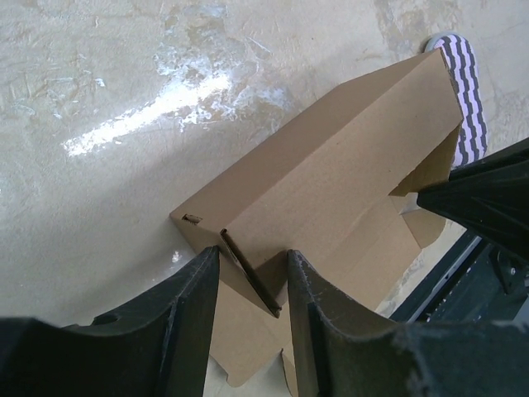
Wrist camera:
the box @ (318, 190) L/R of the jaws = right
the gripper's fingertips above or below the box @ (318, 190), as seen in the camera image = below
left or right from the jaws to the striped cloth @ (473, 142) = right
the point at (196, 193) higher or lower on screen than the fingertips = higher
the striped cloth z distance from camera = 34.9 cm
